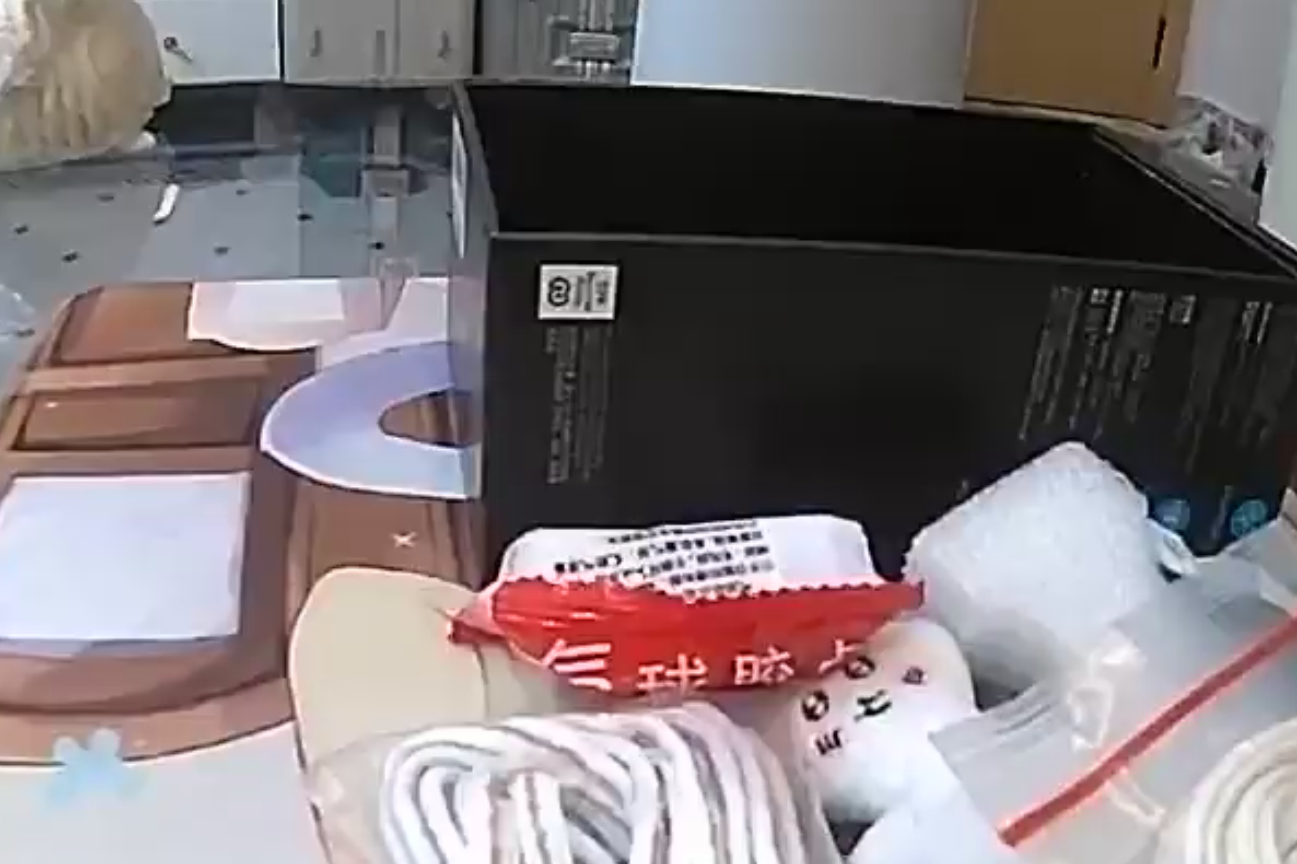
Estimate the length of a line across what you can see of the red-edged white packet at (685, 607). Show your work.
Real span ≈ 2.5 cm
Opposite edges: (681, 526), (691, 694)
Span in pixels = sqrt((691 - 681)^2 + (694 - 526)^2) = 168 px
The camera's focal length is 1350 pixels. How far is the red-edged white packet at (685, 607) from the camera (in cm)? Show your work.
Depth = focal length * real span / span in pixels = 1350 * 2.5 / 168 = 20.1 cm
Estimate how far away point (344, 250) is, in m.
0.42
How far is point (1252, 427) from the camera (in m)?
0.25
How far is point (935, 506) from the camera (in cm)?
24.6
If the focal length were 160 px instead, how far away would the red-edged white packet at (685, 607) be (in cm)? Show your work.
Depth = focal length * real span / span in pixels = 160 * 2.5 / 168 = 2.4 cm
